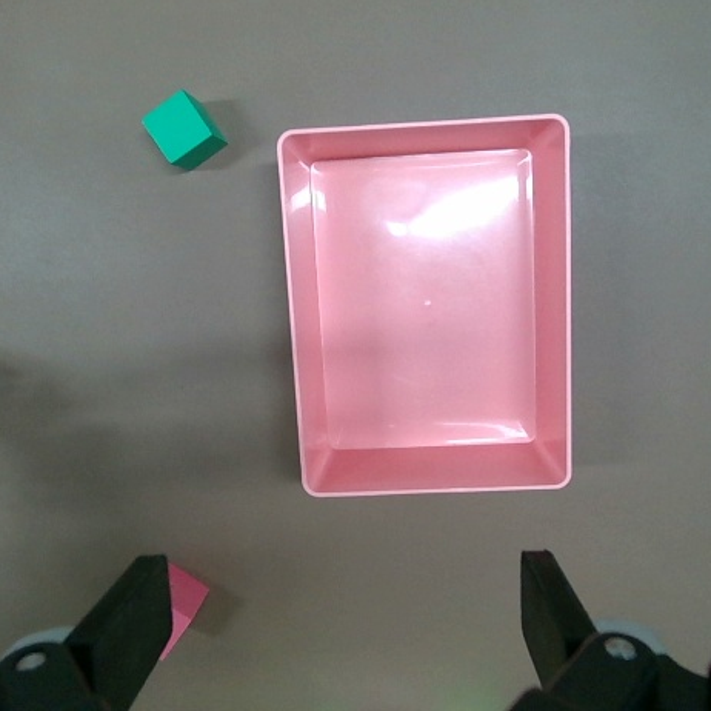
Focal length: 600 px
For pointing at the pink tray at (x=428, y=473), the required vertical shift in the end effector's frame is down.
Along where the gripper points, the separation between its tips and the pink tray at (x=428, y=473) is 39.5 centimeters.
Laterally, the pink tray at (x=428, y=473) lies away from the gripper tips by 5.6 centimeters right.
